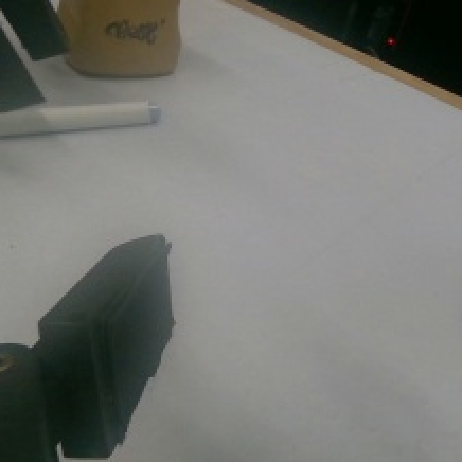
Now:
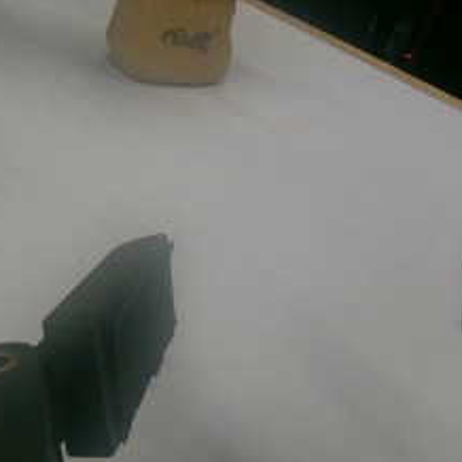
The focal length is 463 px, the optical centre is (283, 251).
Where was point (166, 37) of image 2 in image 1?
[110, 29]
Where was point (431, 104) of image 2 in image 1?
[389, 86]
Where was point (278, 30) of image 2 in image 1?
[238, 19]
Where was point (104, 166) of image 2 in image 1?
[44, 158]
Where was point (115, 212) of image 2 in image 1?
[51, 202]
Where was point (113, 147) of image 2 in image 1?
[55, 140]
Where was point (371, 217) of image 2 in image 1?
[313, 196]
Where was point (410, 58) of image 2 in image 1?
[393, 43]
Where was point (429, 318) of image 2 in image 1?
[360, 290]
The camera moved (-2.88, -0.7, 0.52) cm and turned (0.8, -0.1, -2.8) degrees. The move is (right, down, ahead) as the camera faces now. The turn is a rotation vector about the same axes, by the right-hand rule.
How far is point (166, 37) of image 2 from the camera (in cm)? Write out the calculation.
Match in image 1: (110, 29)
Lens distortion: small
Without the rotation = (110, 29) rotated by (-0.8, 0.1, 2.8) degrees = (123, 29)
Disparity in x = 123 − 166 = -43 px
Pixels from centre = 123 − 283 = -160 px
Depth = (focal length × move right − pixels from centre × move ahead) ÷ disparity = (463 × (-2.88) − (-160) × 0.52) ÷ (-43) = (-1333.44 − (-83.2)) ÷ (-43) = -1250.24 ÷ (-43) = 29.1 cm
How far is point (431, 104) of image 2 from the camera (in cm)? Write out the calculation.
Match in image 1: (389, 86)
Lens distortion: small
Without the rotation = (389, 86) rotated by (-0.8, 0.1, 2.8) degrees = (397, 99)
Disparity in x = 397 − 431 = -34 px
Pixels from centre = 397 − 283 = 114 px
Depth = (focal length × move right − pixels from centre × move ahead) ÷ disparity = (463 × (-2.88) − 114 × 0.52) ÷ (-34) = (-1333.44 − 59.28) ÷ (-34) = -1392.72 ÷ (-34) = 41.0 cm
